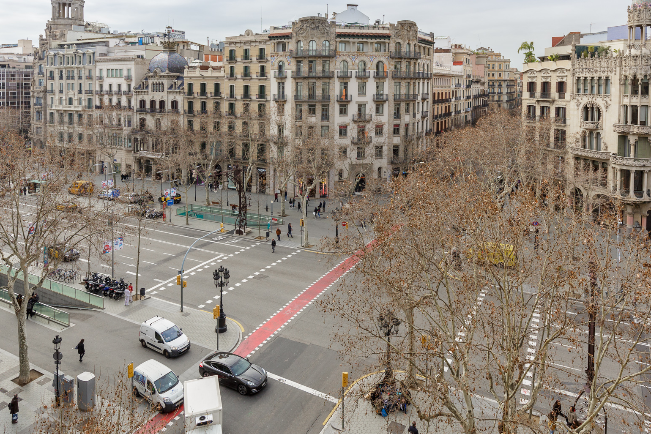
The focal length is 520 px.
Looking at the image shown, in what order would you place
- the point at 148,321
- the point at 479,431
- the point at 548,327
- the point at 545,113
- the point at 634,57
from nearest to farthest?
the point at 548,327, the point at 479,431, the point at 148,321, the point at 634,57, the point at 545,113

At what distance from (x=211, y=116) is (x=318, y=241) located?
29.0 metres

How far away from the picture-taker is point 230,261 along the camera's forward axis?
41.9 metres

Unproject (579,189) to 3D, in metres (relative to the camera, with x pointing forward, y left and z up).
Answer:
(51.21, -25.35, 2.72)

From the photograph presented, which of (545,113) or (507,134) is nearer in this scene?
(507,134)

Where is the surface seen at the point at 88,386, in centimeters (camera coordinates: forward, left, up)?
(2192, 985, -704)

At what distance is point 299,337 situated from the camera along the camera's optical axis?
94.9ft

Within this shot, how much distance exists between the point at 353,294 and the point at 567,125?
38.2 meters

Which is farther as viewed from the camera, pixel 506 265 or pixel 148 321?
pixel 148 321

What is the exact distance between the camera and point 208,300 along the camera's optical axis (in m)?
34.5

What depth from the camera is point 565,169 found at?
169 feet

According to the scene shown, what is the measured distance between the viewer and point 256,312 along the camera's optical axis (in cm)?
3226

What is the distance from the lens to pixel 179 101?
73.8m

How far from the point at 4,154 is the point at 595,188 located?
157ft

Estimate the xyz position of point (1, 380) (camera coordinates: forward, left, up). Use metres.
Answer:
(24.94, 15.33, -7.70)

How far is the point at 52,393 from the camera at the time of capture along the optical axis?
23.9 m

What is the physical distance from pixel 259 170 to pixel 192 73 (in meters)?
17.9

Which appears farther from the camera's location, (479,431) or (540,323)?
(540,323)

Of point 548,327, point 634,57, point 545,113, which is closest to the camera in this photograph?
point 548,327

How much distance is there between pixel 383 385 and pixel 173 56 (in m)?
67.3

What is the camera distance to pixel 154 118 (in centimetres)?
7577

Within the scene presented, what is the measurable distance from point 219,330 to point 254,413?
761 centimetres

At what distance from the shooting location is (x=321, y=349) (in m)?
27.6
